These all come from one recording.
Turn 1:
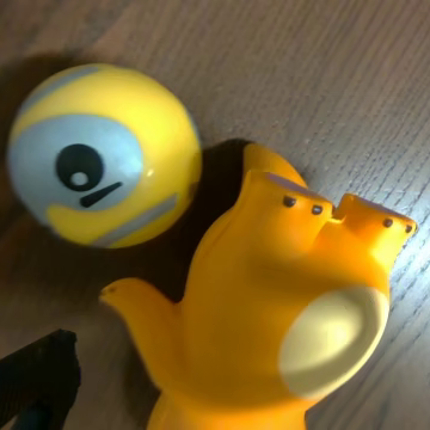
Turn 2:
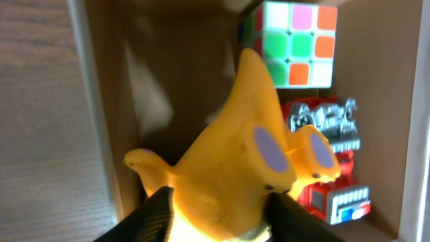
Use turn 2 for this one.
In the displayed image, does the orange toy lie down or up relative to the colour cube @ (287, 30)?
Down
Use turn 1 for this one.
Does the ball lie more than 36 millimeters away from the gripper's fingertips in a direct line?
Yes
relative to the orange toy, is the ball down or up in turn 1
Up
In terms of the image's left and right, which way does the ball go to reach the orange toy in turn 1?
Right
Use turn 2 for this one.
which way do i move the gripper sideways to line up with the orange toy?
Right
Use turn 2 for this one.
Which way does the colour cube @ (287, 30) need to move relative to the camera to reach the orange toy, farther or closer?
Closer
